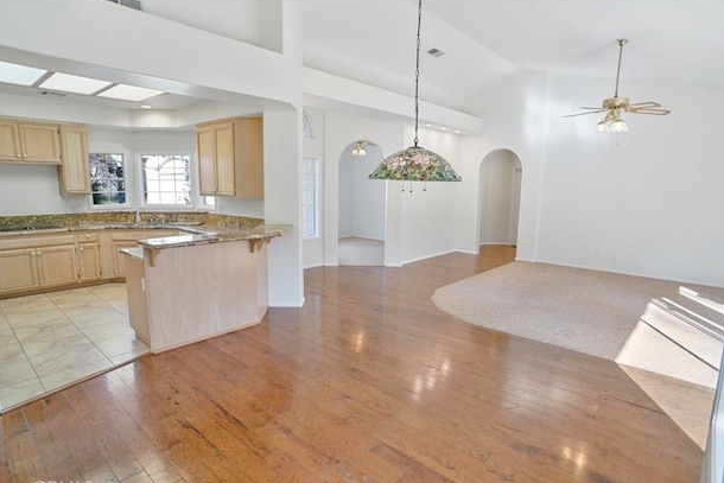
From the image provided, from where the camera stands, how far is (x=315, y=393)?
308 centimetres

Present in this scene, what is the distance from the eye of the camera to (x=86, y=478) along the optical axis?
2152 mm

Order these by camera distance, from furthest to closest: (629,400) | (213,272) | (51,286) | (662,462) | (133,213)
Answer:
1. (133,213)
2. (51,286)
3. (213,272)
4. (629,400)
5. (662,462)

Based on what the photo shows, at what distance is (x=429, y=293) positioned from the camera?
5.94m

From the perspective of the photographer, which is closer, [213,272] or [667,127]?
[213,272]

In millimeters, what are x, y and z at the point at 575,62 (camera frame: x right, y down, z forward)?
(3335, -2805, 6447)

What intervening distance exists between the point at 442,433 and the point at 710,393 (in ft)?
7.45

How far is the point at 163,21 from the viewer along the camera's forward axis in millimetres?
3249

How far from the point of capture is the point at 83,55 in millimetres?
2871

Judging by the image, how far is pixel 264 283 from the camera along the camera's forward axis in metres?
4.92

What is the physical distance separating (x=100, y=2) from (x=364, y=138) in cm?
514

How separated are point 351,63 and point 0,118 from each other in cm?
474

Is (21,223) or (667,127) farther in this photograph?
(667,127)

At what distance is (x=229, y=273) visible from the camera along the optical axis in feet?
13.9

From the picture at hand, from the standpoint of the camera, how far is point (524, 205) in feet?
27.7

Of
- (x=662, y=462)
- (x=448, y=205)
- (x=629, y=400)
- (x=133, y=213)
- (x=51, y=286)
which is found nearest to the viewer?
(x=662, y=462)

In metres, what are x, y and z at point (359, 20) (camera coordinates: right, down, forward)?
(-0.04, -2.89, 5.38)

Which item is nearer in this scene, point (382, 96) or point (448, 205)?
point (382, 96)

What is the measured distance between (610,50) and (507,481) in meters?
5.63

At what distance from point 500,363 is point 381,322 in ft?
4.77

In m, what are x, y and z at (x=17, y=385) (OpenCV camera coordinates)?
(-2.59, 1.08, 3.05)

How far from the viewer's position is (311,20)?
5.23 meters

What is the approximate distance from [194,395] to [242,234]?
181 cm
